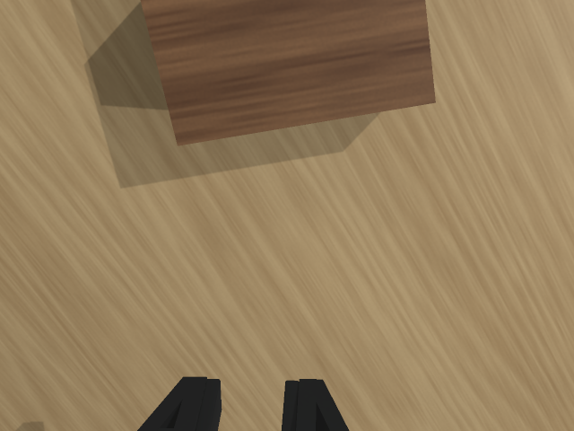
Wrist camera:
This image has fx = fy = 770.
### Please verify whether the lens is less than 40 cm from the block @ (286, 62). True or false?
True.

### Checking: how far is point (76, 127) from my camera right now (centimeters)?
21.6

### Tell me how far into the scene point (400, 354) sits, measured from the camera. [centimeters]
24.7

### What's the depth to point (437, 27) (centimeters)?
20.3

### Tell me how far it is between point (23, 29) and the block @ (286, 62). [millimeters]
75

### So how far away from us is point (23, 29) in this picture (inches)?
8.1

